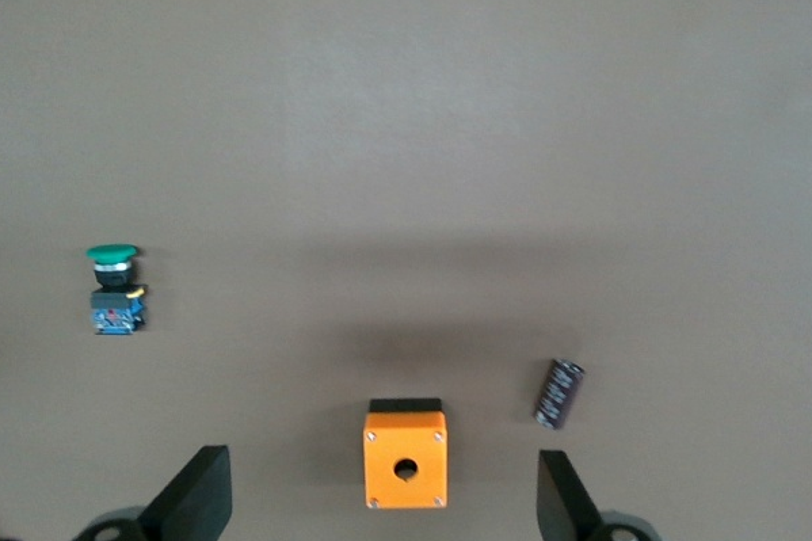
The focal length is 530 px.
> Determine whether the small dark cylinder located at 563,381 is positioned to the right of the gripper in the frame. Answer yes or no.
yes
> How far ahead of the fingertips is the small dark cylinder located at 563,381, measured along the gripper's pointing direction? Say it as you would aloud.
thirty-two centimetres
> Determine the axial distance between the fingertips and the green-capped button located at 105,255. Say it as you would aloud.
thirty centimetres
> If I want the fingers aimed exactly at the green-capped button located at 105,255, how do I shift them without going forward? Say it as you would aloud.
twenty-six centimetres to the left and four centimetres up
